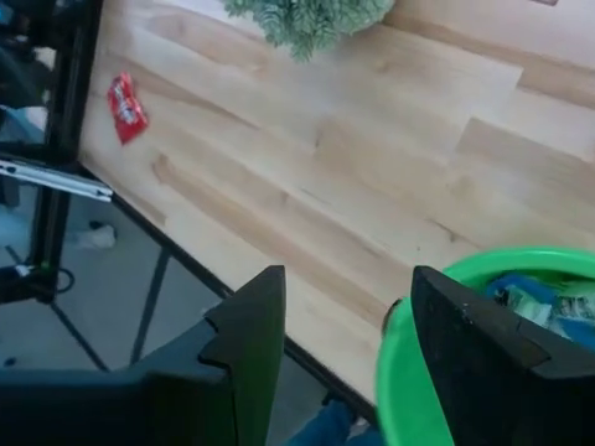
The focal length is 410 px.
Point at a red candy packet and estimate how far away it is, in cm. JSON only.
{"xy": [125, 110], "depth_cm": 54.4}
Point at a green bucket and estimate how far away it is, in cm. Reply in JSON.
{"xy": [547, 309], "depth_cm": 25.7}
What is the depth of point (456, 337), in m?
0.080
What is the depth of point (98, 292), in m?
2.368
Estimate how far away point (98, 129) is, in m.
0.607
